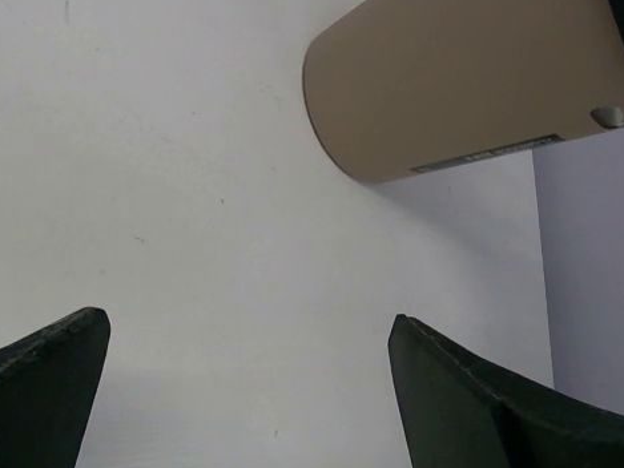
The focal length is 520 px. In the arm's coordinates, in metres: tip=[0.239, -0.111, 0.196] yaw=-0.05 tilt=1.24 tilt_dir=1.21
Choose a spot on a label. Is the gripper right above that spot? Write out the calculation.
Label: at (550, 140)
Spot straight below the gripper: (27, 353)
Error right in the image ~ 0.289 m
Error up in the image ~ 0.161 m
Image right, in the arm's axes = (cos(yaw), sin(yaw)) = (cos(-0.05), sin(-0.05)) = (0.999, -0.050)
Image up, in the arm's axes = (-sin(yaw), cos(yaw)) = (0.050, 0.999)
Move = error right * image right + error up * image up = 0.289 * (0.999, -0.050) + 0.161 * (0.050, 0.999) = (0.297, 0.146) m
Goal = tip + move = (0.239, -0.111) + (0.297, 0.146) = (0.536, 0.035) m
Length of the move = sqrt(0.297**2 + 0.146**2) = 0.331 m
Lined up (within 0.02 m)? 0.331 >= 0.02, so no
